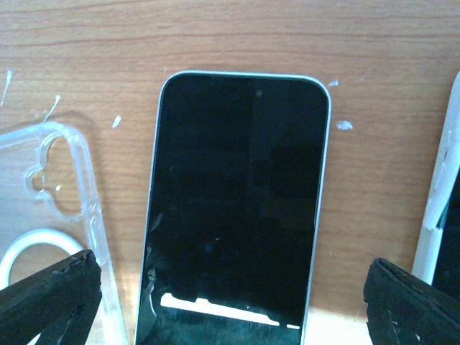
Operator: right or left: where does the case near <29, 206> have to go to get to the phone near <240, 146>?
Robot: right
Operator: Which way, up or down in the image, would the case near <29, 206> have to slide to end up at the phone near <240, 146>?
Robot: up
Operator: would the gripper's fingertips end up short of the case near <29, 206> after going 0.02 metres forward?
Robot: yes
